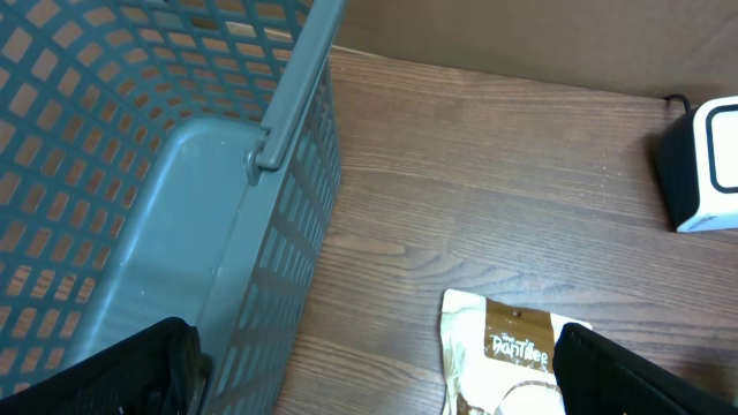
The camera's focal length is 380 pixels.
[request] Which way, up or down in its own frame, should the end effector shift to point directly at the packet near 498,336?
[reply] Go down.
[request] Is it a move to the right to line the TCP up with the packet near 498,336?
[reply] yep
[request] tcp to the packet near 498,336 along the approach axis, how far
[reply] 205 mm from the fingertips.
